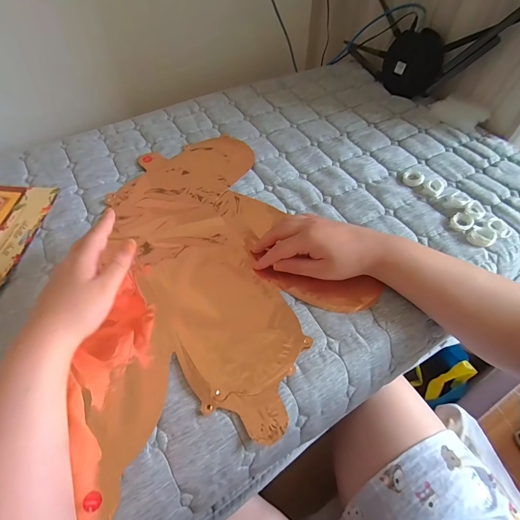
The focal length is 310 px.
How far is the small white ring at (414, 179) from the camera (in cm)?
49.8
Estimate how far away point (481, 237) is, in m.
0.421
